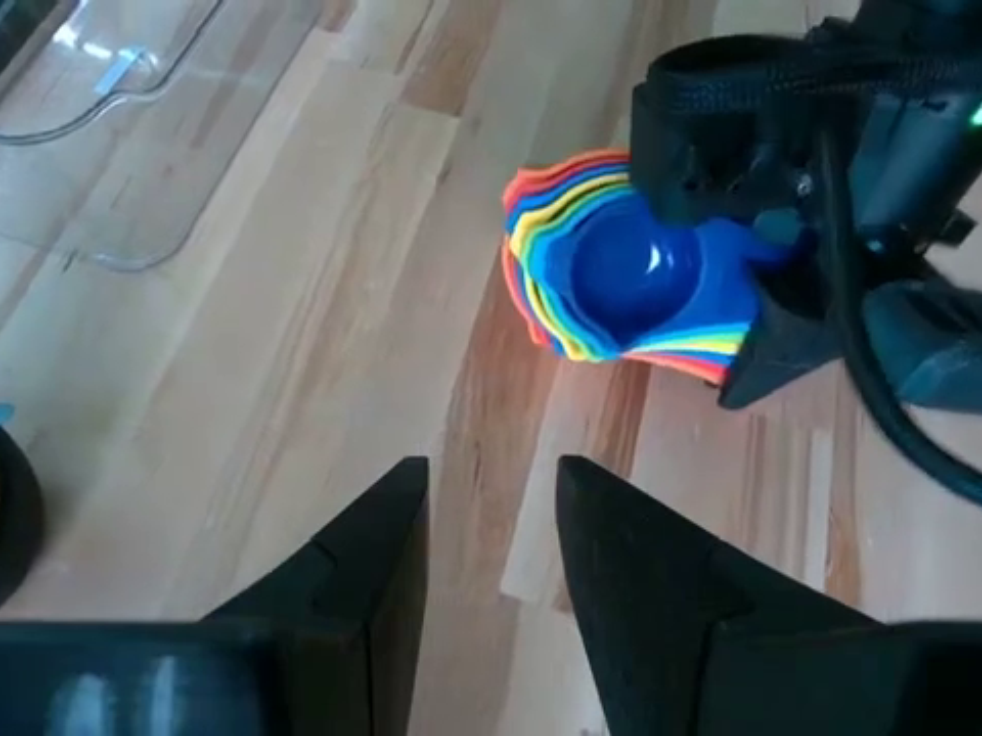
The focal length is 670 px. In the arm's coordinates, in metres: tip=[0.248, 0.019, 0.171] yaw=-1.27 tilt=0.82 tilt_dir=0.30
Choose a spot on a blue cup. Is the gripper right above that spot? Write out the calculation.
Blue cup: at (631, 274)
Where the gripper would land: (465, 621)
Gap right in the picture ≈ 0.064 m
Gap up in the picture ≈ 0.117 m
Picture right, in the arm's axes = (cos(yaw), sin(yaw)) = (cos(-1.27), sin(-1.27)) = (0.296, -0.955)
Picture up, in the arm's axes = (-sin(yaw), cos(yaw)) = (0.955, 0.296)
Move = gap right × picture right + gap up × picture up = 0.064 × (0.296, -0.955) + 0.117 × (0.955, 0.296) = (0.131, -0.026) m
New position = tip + move = (0.248, 0.019) + (0.131, -0.026) = (0.379, -0.007) m
Distance to move = √(0.131² + (-0.026)²) = 0.134 m
Lined up (within 0.02 m)? 0.134 ≥ 0.02, so no
